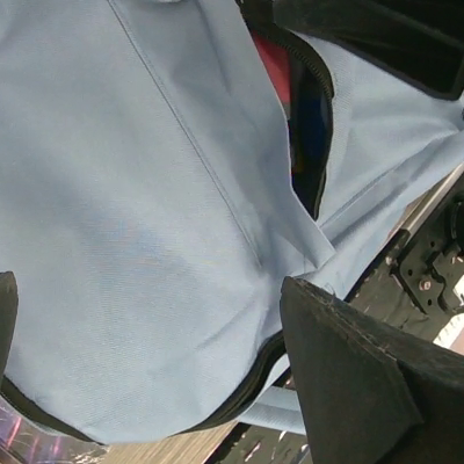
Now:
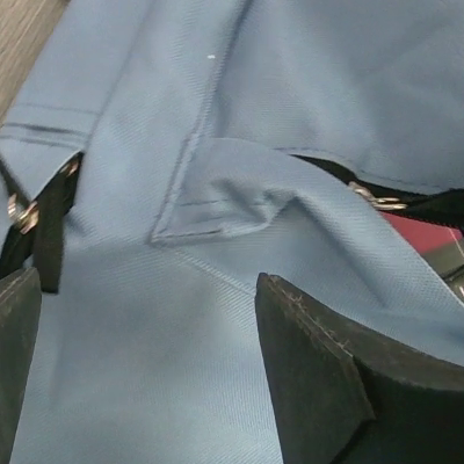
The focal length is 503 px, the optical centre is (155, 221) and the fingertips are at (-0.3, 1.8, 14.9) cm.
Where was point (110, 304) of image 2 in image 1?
[55, 10]
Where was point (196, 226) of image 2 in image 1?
out of view
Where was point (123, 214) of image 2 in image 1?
out of view
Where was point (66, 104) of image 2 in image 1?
out of view
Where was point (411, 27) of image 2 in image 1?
out of view
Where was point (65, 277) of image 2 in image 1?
out of view
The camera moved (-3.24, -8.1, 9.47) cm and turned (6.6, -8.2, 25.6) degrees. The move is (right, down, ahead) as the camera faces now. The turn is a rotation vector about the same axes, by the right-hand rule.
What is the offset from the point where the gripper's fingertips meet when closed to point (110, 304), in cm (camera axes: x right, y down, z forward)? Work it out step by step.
Same point in image 1: (55, 10)
Lens distortion: small
Without the rotation = (55, 10) rotated by (-6.6, 8.2, -25.6) degrees = (65, 122)
Shift in y = 122 - 304 = -182 px
Pixels from centre = 122 - 221 = -99 px
Depth = (focal length * move down - pixels from centre * move ahead) / shift = (503 * (-8.1) - (-99) * 9.47) / (-182) = (-4074.3 - (-937.53)) / (-182) = -3136.77 / (-182) = 17.2 cm
Right of the camera = (x - centre x) * depth / focal length = (110 - 155) * 17.2 / 503 = -1.5 cm
Down from the camera = (y - centre y) * depth / focal length = (304 - 221) * 17.2 / 503 = 2.8 cm
From the fingertips = (right, down, depth) - fingertips = (-1.5, 2.8, 17.2) - (-0.3, 1.8, 14.9) = (-1.2, 1.0, 2.3) cm
Between the fingers? no
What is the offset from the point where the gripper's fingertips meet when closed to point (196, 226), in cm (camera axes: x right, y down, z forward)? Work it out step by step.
Same point in image 1: out of view, so can't triangulate
Depth ≈ 16.4 cm
Right of the camera = (x - centre x) * depth / focal length = (196 - 155) * 16.4 / 503 = 1.3 cm
Down from the camera = (y - centre y) * depth / focal length = (226 - 221) * 16.4 / 503 = 0.2 cm
From the fingertips = (right, down, depth) - fingertips = (1.3, 0.2, 16.4) - (-0.3, 1.8, 14.9) = (1.6, -1.6, 1.5) cm
Between the fingers? no
